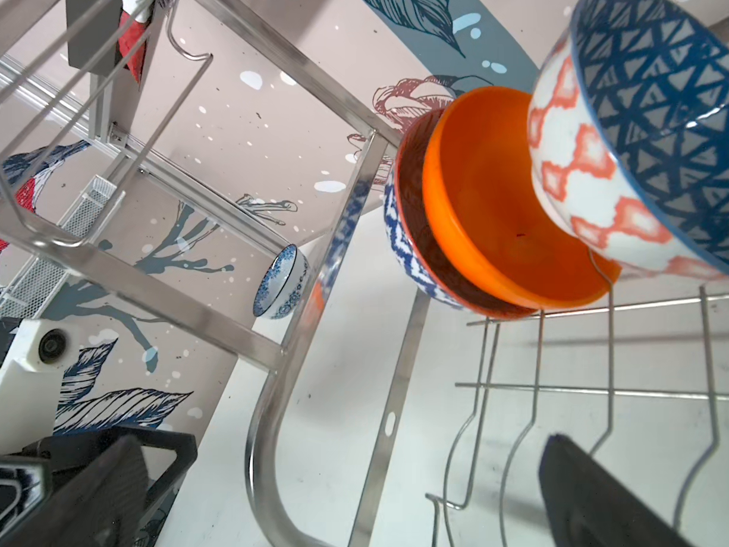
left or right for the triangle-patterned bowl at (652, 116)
Right
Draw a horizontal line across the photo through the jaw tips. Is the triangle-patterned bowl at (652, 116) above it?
Yes
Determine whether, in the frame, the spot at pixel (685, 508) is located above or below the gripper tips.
Below
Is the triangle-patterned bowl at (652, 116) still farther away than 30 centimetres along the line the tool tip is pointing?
No
